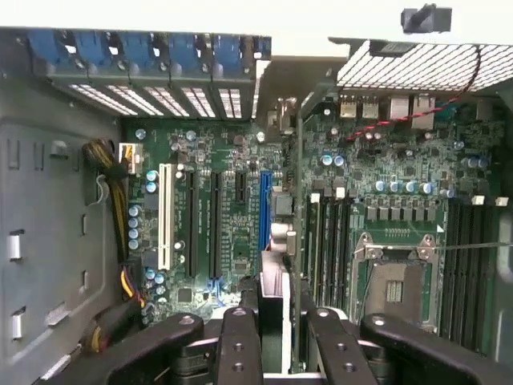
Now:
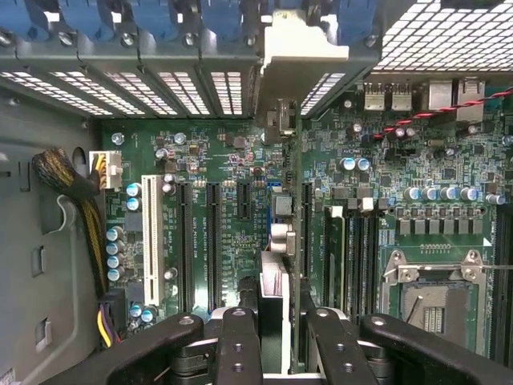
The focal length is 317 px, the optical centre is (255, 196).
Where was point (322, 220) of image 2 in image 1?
[304, 206]
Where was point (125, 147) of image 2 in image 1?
[146, 141]
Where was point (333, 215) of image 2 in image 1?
[312, 201]
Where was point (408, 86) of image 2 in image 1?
[376, 98]
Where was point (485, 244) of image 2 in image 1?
[438, 230]
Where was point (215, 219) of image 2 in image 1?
[217, 202]
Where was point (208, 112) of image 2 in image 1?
[214, 115]
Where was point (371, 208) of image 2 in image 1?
[343, 196]
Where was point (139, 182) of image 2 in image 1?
[157, 169]
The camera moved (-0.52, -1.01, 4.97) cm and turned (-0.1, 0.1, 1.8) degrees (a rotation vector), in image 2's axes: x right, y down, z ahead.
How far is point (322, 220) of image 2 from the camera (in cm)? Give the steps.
Match in image 1: (304, 206)
Lens distortion: small
Corrected for the turn = (304, 206) rotated by (0.1, -0.1, -1.8) degrees = (304, 204)
Shift in x = 304 - 322 = -18 px
Pixels from centre = 304 - 255 = 49 px
Depth = (focal length × move right - pixels from centre × move ahead) / shift = (317 × (-0.52) - 49 × 4.97) / (-18) = (-164.84 - 243.53) / (-18) = -408.37 / (-18) = 22.7 cm
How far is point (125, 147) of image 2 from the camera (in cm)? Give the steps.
Match in image 1: (146, 141)
Lens distortion: small
Corrected for the turn = (146, 141) rotated by (0.1, -0.1, -1.8) degrees = (144, 144)
Shift in x = 144 - 125 = 19 px
Pixels from centre = 144 - 255 = -111 px
Depth = (focal length × move right - pixels from centre × move ahead) / shift = (317 × (-0.52) - (-111) × 4.97) / 19 = (-164.84 - (-551.67)) / 19 = 386.83 / 19 = 20.4 cm
